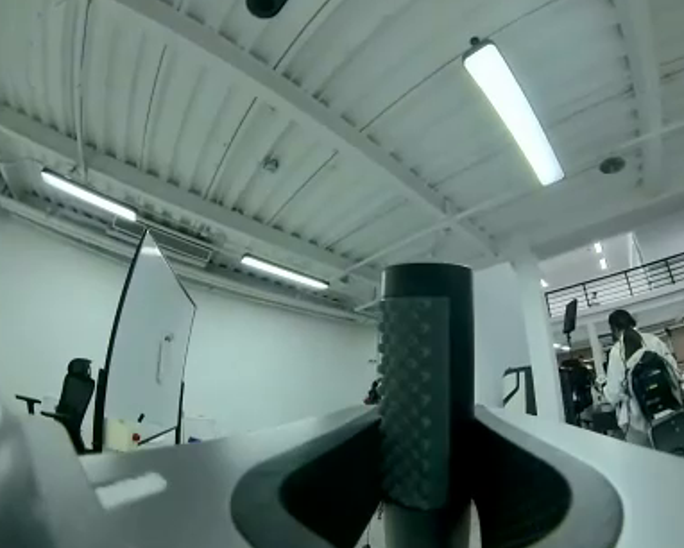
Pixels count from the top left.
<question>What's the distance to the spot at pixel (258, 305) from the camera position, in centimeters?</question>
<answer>455.7</answer>
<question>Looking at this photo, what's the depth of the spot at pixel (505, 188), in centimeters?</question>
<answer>212.7</answer>
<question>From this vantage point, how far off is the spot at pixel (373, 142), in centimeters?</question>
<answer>197.3</answer>
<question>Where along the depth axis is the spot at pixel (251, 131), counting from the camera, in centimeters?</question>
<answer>204.6</answer>
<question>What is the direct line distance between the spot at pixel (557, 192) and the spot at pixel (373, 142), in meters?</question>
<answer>1.813</answer>
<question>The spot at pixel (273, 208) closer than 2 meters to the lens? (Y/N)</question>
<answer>N</answer>
